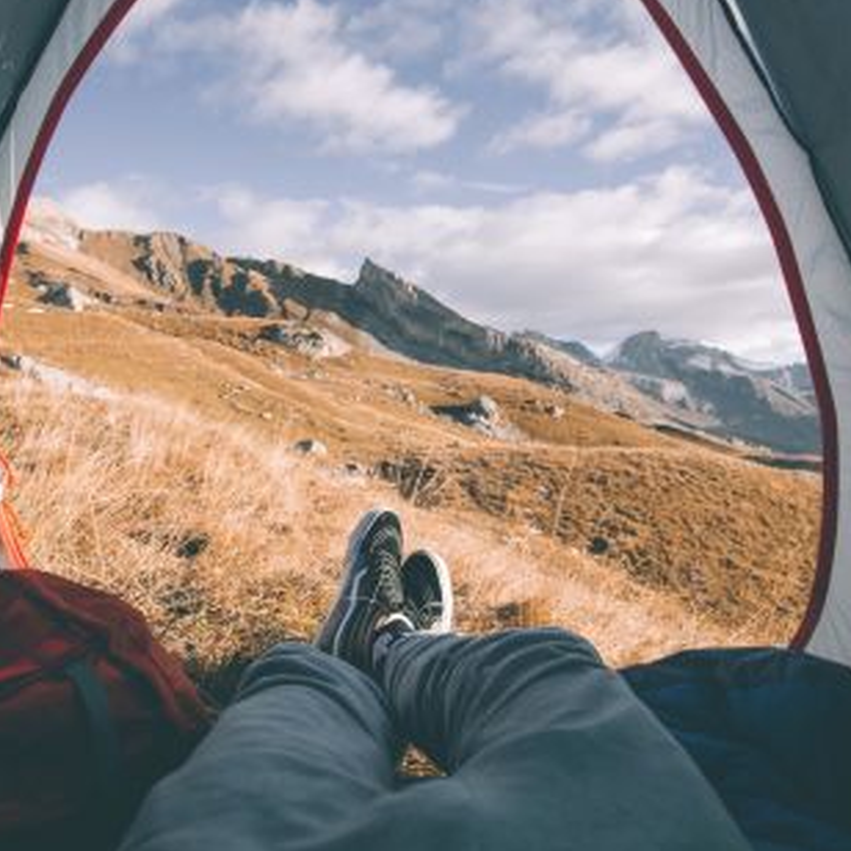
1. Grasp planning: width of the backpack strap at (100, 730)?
0.026 m
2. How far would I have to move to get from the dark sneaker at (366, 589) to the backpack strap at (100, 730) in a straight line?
0.581 m
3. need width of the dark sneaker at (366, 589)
0.113 m
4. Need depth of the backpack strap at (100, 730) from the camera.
0.875 m
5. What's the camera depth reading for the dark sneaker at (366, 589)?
1.399 m
